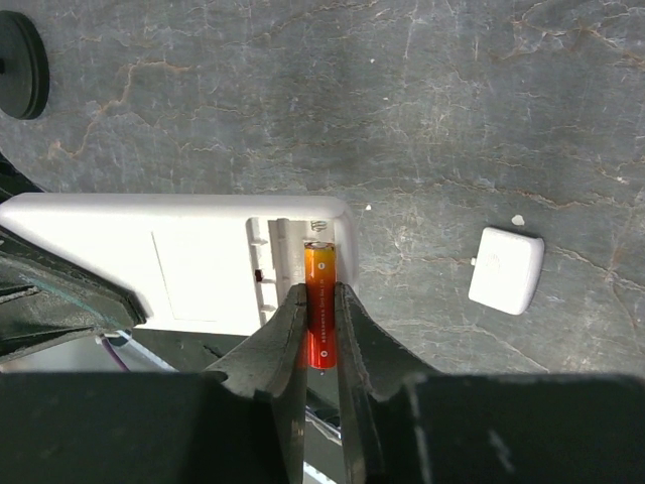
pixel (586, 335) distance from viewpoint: 25cm
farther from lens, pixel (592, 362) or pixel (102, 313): Pixel (592, 362)
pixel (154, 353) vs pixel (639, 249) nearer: Pixel (639, 249)
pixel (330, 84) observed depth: 30cm
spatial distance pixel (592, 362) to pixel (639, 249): 7cm
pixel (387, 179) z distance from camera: 29cm
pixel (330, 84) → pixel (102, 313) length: 21cm
